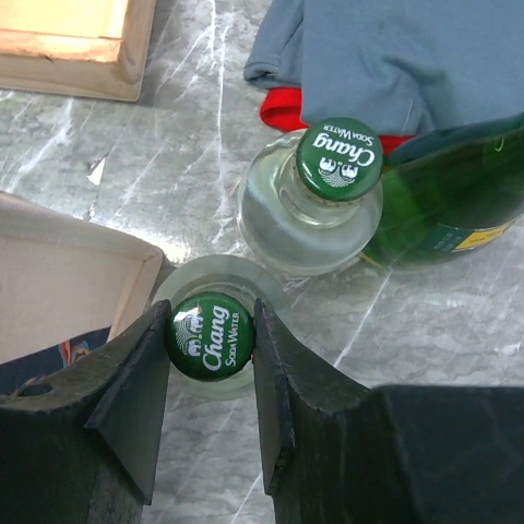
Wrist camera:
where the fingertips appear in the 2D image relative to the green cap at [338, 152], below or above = below
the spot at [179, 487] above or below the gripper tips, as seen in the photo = below
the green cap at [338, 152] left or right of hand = right
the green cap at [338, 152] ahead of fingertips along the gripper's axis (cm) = 2.5
